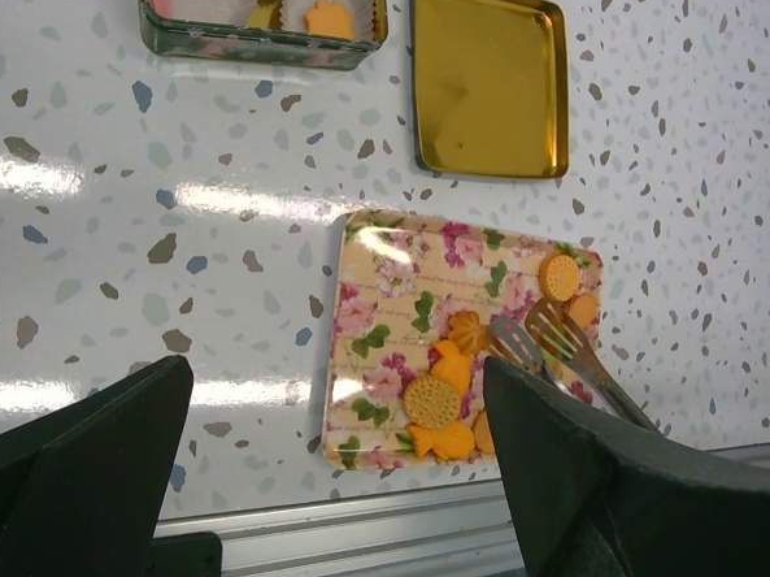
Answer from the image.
Operator: Starting at the gripper's fingertips, how far do you go along each camera axis (x right, y down, z forward) to get to the flower-shaped orange cookie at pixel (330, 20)? Answer in inches as x, y, z.
Robot: (-0.7, -8.9, 9.6)
